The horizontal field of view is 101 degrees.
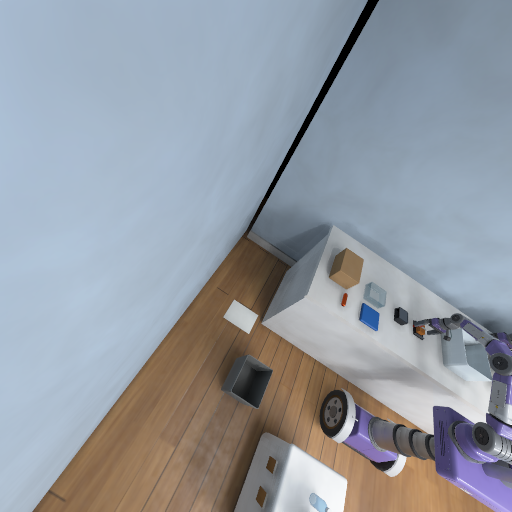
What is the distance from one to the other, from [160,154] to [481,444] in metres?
1.582

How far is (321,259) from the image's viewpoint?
1.481 meters

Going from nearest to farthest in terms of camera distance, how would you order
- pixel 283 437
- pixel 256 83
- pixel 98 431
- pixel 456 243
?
pixel 256 83
pixel 98 431
pixel 456 243
pixel 283 437

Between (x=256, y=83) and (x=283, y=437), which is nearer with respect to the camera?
(x=256, y=83)

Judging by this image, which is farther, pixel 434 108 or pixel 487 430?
pixel 434 108

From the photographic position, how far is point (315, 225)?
6.312 feet

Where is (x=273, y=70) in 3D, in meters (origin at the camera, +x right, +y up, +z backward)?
(0.043, 0.451, -0.511)

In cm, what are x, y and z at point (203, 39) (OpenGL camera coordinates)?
(-6.7, 27.6, -26.8)

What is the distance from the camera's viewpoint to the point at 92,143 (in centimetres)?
22.0

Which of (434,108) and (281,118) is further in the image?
(434,108)

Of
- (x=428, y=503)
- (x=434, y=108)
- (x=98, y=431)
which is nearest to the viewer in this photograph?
(x=434, y=108)

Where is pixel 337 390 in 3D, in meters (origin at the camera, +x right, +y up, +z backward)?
(0.683, -1.127, -1.762)

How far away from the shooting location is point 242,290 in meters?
2.103

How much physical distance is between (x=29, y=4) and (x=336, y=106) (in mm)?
1479

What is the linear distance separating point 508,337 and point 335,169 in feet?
4.675

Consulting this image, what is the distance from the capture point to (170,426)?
1.435 metres

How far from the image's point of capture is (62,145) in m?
0.196

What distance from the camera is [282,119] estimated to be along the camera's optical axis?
87.5cm

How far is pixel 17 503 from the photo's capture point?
0.765m

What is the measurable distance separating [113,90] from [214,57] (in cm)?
17.7

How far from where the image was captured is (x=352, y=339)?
57.67 inches

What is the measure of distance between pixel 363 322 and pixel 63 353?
4.636 feet

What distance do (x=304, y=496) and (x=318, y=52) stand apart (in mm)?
2037
